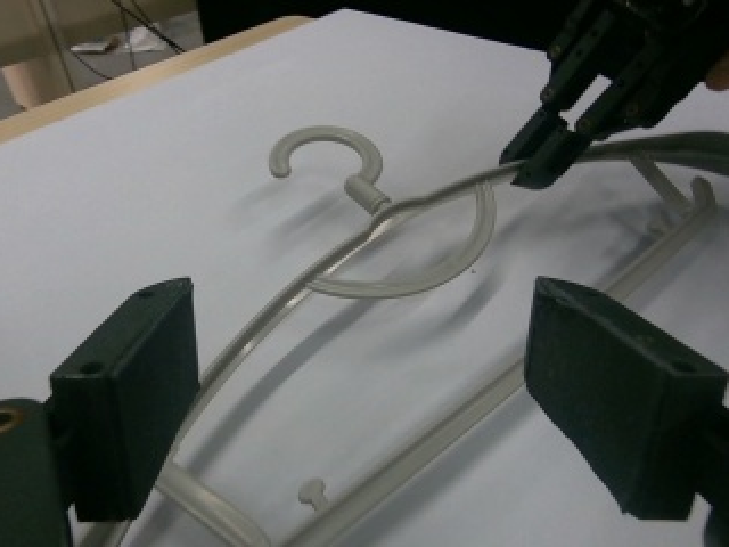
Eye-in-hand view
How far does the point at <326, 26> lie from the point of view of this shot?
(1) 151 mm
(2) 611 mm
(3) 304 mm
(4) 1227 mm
2
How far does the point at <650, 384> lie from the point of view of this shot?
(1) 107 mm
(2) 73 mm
2
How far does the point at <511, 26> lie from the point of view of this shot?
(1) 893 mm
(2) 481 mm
1
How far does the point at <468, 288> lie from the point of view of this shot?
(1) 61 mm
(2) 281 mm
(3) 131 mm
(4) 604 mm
2
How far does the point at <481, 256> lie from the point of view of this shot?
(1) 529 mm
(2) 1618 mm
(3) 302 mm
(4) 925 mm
3
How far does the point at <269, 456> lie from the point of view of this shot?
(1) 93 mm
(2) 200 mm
2
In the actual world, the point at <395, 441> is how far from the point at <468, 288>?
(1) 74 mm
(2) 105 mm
2
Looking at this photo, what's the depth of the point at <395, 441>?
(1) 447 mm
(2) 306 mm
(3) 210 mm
3
